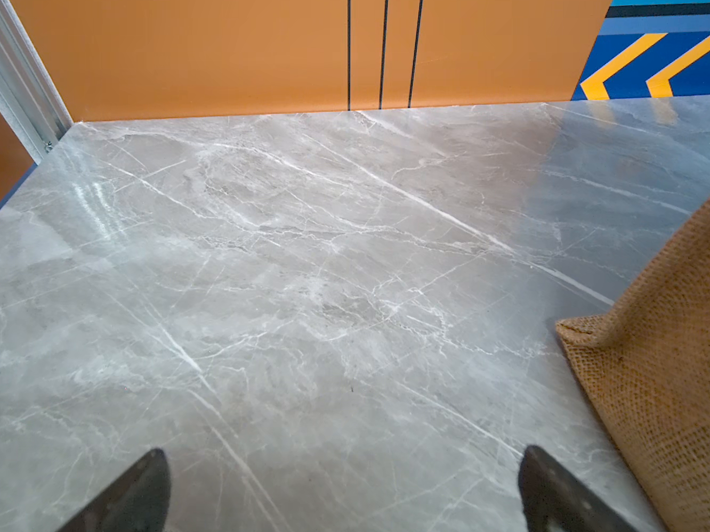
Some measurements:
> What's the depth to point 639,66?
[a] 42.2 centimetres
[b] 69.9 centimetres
a
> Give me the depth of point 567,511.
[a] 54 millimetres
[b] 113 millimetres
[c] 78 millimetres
c
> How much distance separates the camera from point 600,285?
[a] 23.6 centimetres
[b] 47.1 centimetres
a
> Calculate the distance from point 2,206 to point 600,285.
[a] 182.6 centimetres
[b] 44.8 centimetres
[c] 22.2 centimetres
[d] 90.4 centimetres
b
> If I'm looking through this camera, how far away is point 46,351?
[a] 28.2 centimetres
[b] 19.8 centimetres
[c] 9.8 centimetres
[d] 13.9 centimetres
b
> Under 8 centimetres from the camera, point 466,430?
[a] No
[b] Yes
a
